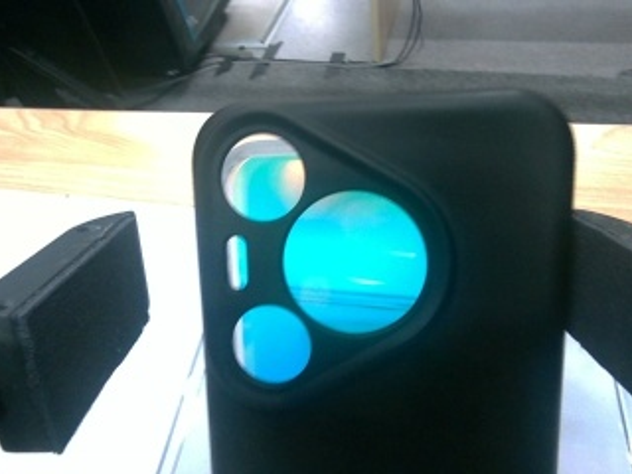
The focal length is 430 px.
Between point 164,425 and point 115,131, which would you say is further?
point 115,131

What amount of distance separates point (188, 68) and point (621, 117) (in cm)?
135.0

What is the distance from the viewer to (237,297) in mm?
94

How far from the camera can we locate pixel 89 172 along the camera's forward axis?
11.99 inches

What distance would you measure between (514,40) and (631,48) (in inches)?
13.17

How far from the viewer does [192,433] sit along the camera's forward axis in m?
0.171

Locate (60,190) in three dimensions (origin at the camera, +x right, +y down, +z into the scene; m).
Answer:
(-0.179, -0.032, 0.298)

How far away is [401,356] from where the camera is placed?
96mm

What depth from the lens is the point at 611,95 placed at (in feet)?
3.966

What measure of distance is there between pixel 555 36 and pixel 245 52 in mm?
1067

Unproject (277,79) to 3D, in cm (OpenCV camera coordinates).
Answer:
(-13.2, -54.1, 147.7)

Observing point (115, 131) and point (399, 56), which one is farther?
point (399, 56)

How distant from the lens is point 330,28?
1635mm

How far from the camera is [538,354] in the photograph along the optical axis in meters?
0.082

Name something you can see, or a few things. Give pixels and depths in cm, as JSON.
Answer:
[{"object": "black phone case", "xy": [382, 297], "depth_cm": 9.6}]

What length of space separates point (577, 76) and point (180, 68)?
125.9 centimetres

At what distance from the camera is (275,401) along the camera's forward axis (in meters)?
0.099
